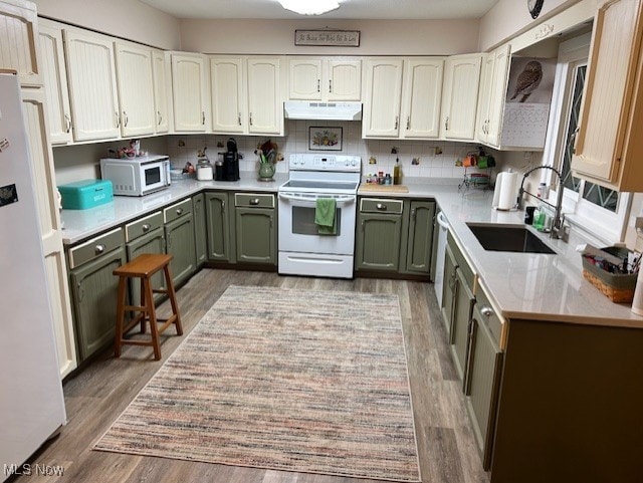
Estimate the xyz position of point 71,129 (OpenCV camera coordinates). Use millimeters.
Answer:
(-1636, -738, 3045)

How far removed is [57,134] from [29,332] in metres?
1.47

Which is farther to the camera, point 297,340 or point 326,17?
point 326,17

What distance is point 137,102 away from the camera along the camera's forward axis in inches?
150

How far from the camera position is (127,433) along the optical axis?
7.61 ft

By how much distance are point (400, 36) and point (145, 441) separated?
390 centimetres

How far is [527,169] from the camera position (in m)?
3.65

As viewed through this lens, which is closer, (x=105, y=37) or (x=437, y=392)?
(x=437, y=392)

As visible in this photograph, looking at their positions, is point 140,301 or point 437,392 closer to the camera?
point 437,392

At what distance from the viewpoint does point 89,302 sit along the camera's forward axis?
281cm

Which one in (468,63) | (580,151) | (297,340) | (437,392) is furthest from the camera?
(468,63)

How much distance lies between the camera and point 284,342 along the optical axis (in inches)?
129

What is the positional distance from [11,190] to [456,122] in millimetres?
3587

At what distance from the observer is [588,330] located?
1.72m

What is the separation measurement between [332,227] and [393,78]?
149 centimetres

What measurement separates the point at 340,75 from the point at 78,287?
296 cm

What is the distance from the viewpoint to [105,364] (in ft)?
9.73

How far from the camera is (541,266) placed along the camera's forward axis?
2.27 metres

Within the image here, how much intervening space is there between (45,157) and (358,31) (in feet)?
10.2

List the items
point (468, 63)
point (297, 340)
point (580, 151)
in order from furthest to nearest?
point (468, 63) → point (297, 340) → point (580, 151)

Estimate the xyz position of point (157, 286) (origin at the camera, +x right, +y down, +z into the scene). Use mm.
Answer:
(-1309, 360, 3703)

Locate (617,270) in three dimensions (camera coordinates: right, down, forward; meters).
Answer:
(1.17, 0.12, 1.84)

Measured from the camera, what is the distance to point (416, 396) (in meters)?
2.69
